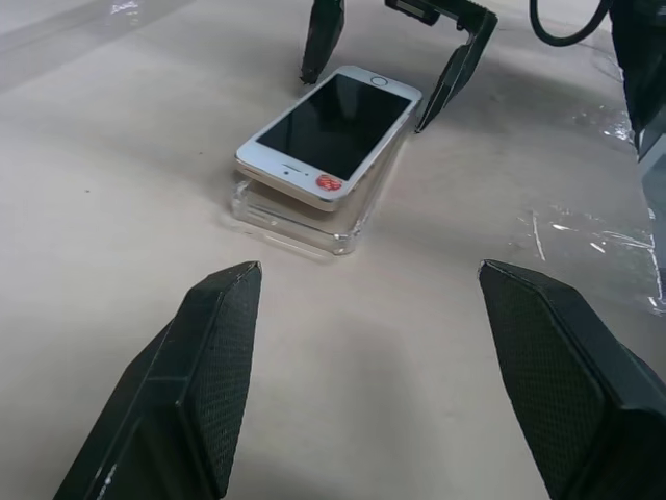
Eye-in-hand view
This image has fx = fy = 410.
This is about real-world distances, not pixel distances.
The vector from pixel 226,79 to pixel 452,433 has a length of 8.7 inches.
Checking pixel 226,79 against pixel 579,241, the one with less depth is pixel 579,241.
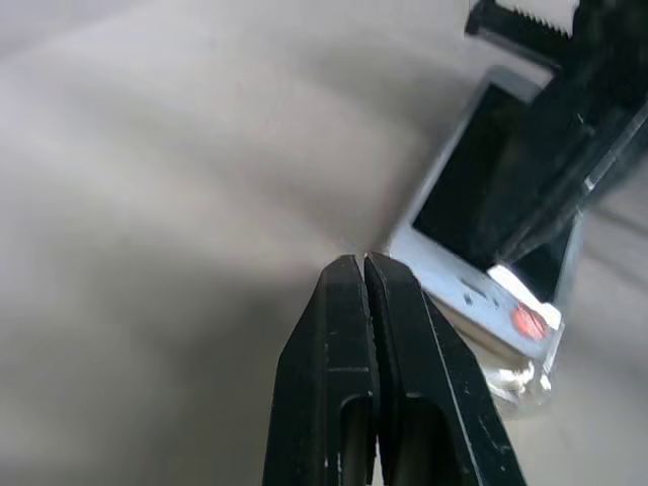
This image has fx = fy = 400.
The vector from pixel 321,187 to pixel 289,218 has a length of 0.7 inches.
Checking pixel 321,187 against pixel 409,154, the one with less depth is pixel 321,187.
